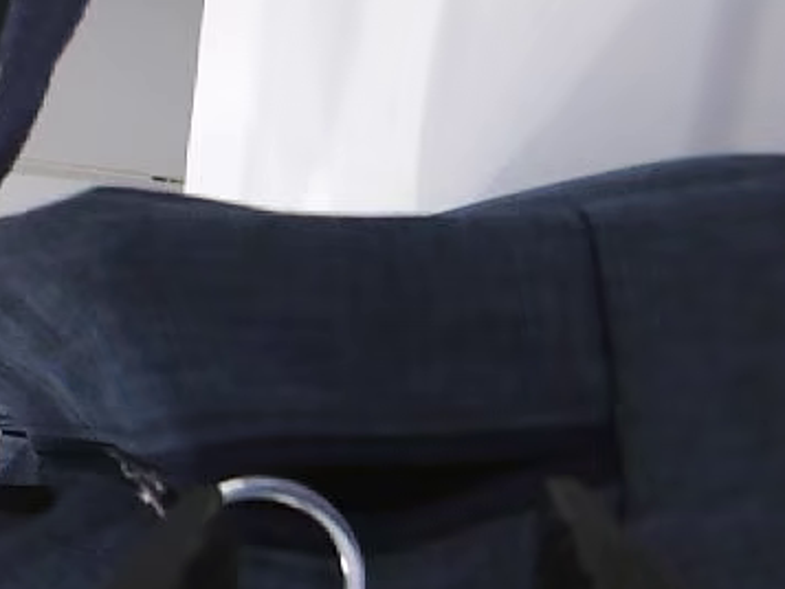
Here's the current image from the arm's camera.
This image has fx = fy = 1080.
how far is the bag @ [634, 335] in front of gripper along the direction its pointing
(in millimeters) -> roughly 73 mm
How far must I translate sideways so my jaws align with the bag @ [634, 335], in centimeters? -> right by 4.8 cm
